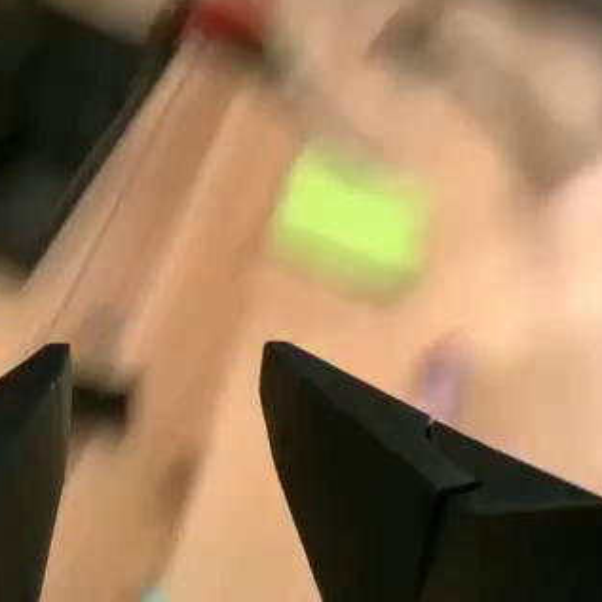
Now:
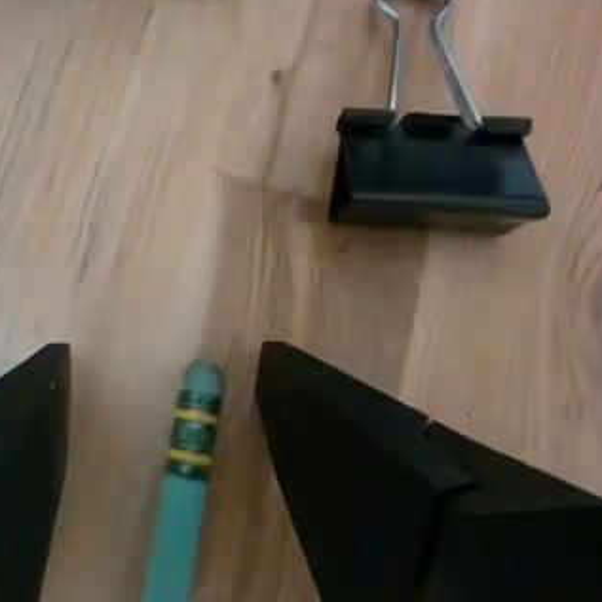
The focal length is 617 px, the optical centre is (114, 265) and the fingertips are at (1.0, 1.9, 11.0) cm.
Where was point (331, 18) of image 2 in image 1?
[75, 304]
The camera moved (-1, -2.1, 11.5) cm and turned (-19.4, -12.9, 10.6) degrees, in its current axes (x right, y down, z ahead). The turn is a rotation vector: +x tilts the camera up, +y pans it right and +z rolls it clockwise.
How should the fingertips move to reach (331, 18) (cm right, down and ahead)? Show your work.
Match in image 1: (75, 304)
Lens distortion: small
Corrected for the turn = (75, 304) rotated by (19.4, 12.9, -10.6) degrees = (205, 84)
Shift in x = 205 - 331 = -126 px
Pixels from centre = 205 - 114 = 91 px
Depth = (focal length × move right - pixels from centre × move ahead) / shift = (617 × (-1) - 91 × 11.5) / (-126) = (-617 - 1046.5) / (-126) = -1663.5 / (-126) = 13.2 cm
Right of the camera = (x - centre x) × depth / focal length = (331 - 114) × 13.2 / 617 = 4.6 cm
Down from the camera = (y - centre y) × depth / focal length = (18 - 265) × 13.2 / 617 = -5.3 cm
From the fingertips = (right, down, depth) - fingertips = (4.6, -5.3, 13.2) - (1.0, 1.9, 11.0) = (3.6, -7.2, 2.2) cm
Would the fingertips close on that exact spot? no
